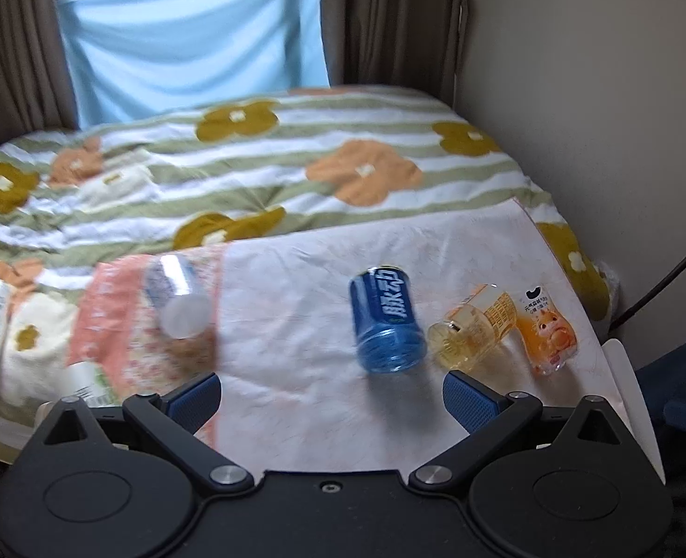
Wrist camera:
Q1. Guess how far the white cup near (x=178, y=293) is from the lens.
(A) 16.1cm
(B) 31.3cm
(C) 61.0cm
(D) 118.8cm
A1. B

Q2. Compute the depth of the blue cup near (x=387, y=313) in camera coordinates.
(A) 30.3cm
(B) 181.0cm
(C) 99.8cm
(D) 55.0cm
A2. A

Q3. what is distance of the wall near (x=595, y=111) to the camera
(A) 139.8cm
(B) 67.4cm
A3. B

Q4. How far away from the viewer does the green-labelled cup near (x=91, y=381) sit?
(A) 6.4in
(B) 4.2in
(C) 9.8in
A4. C

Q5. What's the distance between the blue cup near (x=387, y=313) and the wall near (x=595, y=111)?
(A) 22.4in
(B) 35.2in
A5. B

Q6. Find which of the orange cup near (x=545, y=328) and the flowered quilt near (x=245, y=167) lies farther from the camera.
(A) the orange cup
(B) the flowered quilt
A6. B

